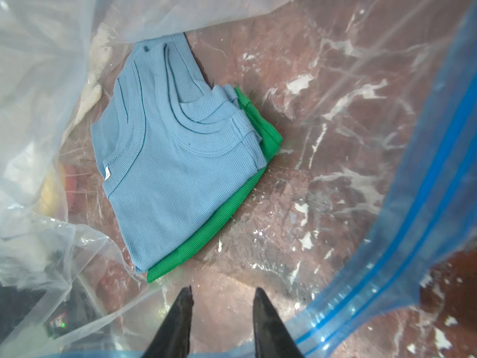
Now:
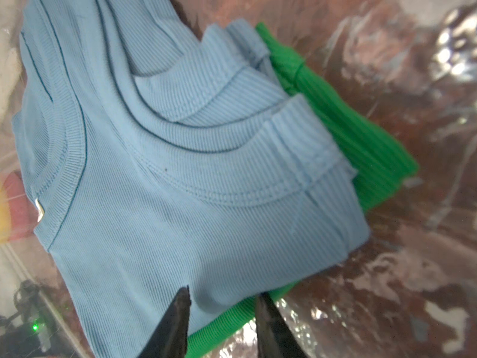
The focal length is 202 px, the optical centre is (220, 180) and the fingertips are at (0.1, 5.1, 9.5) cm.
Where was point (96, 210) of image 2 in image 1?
[144, 171]
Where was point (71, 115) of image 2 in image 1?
[139, 121]
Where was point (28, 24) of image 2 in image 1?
[125, 75]
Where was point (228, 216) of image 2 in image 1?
[215, 162]
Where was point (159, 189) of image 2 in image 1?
[183, 157]
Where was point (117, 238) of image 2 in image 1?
[154, 187]
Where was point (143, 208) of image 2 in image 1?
[172, 169]
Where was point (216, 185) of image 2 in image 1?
[211, 147]
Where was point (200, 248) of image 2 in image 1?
[200, 185]
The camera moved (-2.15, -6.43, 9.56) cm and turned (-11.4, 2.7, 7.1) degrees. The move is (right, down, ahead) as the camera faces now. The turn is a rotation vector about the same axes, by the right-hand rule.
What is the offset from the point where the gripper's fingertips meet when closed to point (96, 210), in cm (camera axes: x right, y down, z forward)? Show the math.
Match in image 1: (144, 171)
Lens distortion: small
Without the rotation = (144, 171) rotated by (11.4, -2.7, -7.1) degrees = (128, 140)
Shift in y = 140 - 210 = -70 px
Pixels from centre = 140 - 180 = -40 px
Depth = (focal length * move down - pixels from centre * move ahead) / shift = (202 * (-6.43) - (-40) * 9.56) / (-70) = (-1298.86 - (-382.4)) / (-70) = -916.46 / (-70) = 13.1 cm
Right of the camera ~ -8.0 cm
Down from the camera ~ 1.8 cm
Offset = (right, down, depth) - fingertips = (-8.0, 1.8, 13.1) - (0.1, 5.1, 9.5) = (-8.1, -3.3, 3.6) cm
Is that point where the fingertips would close? no
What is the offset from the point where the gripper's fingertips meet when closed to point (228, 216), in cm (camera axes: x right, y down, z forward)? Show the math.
Match in image 1: (215, 162)
Lens distortion: small
Without the rotation = (215, 162) rotated by (11.4, -2.7, -7.1) degrees = (200, 122)
Shift in y = 122 - 216 = -94 px
Pixels from centre = 122 - 180 = -58 px
Depth = (focal length * move down - pixels from centre * move ahead) / shift = (202 * (-6.43) - (-58) * 9.56) / (-94) = (-1298.86 - (-554.48)) / (-94) = -744.38 / (-94) = 7.9 cm
Right of the camera = (x - centre x) * depth / focal length = (228 - 220) * 7.9 / 202 = 0.3 cm
Down from the camera = (y - centre y) * depth / focal length = (216 - 180) * 7.9 / 202 = 1.4 cm
Offset = (right, down, depth) - fingertips = (0.3, 1.4, 7.9) - (0.1, 5.1, 9.5) = (0.2, -3.7, -1.6) cm
Is that point where the fingertips would close? no
